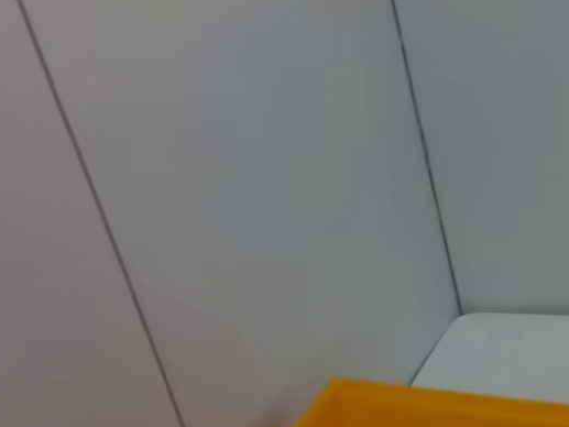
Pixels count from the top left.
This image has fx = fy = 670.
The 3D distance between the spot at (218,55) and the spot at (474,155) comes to 12.9 in.
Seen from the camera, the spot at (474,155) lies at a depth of 26.4 in.
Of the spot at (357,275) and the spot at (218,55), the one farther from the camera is the spot at (357,275).
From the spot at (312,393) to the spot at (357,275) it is 4.4 in.
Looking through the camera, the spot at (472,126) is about 26.0 in away.
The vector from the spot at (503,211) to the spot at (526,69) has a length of 5.7 in.
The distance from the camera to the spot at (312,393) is 20.0 in.
